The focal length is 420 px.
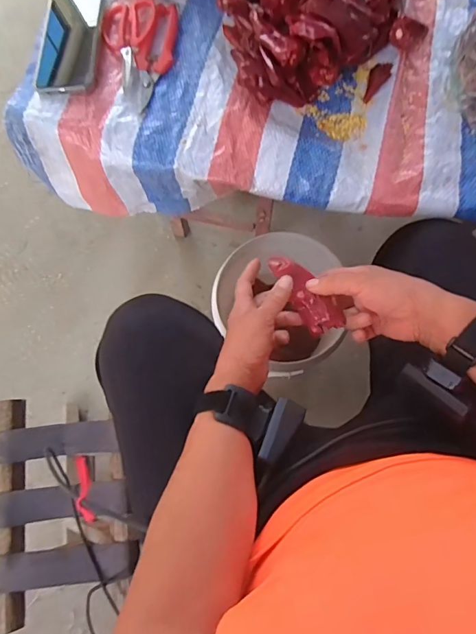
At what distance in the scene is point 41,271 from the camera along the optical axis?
3.261ft

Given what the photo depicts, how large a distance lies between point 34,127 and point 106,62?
5.13 inches

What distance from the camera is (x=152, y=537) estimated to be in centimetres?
31.6

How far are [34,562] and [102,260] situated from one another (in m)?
0.626

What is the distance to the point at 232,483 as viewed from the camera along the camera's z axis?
1.120 feet

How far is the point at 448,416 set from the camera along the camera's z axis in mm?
374

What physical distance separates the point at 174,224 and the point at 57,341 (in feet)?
1.253

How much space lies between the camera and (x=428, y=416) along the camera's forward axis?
0.396 m

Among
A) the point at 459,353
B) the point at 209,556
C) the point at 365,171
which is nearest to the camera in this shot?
the point at 209,556

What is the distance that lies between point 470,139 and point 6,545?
833 mm

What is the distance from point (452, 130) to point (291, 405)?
40.8cm

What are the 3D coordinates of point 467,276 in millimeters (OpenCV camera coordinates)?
(281, -50, 512)

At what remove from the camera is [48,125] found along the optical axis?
1.776ft

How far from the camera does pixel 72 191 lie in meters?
0.631

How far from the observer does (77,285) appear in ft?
3.238

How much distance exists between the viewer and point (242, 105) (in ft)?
1.728

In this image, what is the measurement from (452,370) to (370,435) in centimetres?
9.5

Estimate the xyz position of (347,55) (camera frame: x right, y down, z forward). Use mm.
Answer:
(132, -316, 500)

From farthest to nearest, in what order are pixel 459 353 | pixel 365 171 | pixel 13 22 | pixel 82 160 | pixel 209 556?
pixel 13 22 → pixel 82 160 → pixel 365 171 → pixel 459 353 → pixel 209 556

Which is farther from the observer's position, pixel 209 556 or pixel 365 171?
pixel 365 171

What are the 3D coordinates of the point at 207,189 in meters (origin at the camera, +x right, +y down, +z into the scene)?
(-0.043, -0.178, 0.579)

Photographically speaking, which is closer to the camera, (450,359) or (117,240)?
(450,359)

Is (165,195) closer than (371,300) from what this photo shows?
No
